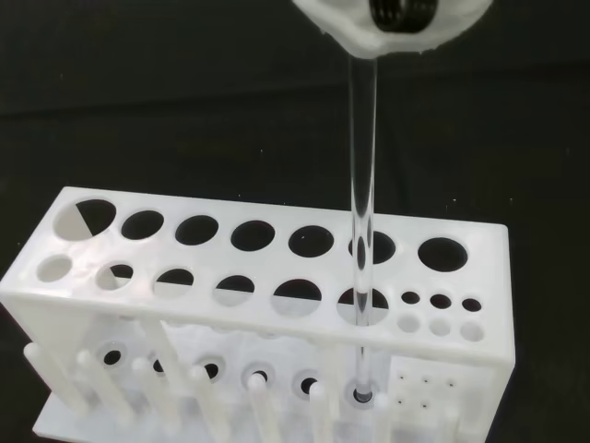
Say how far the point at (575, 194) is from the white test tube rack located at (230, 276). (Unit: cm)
About 26.4 centimeters apart.
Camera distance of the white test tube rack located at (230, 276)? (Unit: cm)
I'd say 25.6 centimeters.
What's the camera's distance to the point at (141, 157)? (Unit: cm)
Depth: 45.5 centimeters.
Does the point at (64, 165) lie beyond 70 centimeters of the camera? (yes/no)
no
